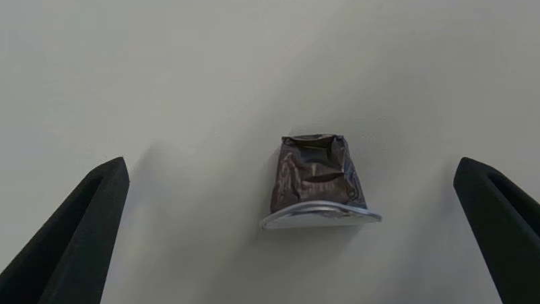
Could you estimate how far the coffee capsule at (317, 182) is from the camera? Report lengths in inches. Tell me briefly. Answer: The coffee capsule at (317, 182) sits 4.8 inches from the camera.
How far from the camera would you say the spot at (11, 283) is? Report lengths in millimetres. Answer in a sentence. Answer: The spot at (11, 283) appears at a camera distance of 75 millimetres.
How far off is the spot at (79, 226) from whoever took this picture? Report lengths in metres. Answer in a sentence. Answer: The spot at (79, 226) lies at roughly 0.090 metres from the camera.
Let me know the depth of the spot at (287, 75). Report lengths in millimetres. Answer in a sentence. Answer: In camera coordinates, the spot at (287, 75) has a depth of 141 millimetres.
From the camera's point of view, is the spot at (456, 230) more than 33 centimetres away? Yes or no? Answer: No.
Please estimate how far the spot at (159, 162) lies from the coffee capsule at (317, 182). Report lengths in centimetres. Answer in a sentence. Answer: Measured point to point, the spot at (159, 162) and the coffee capsule at (317, 182) are 5.6 centimetres apart.
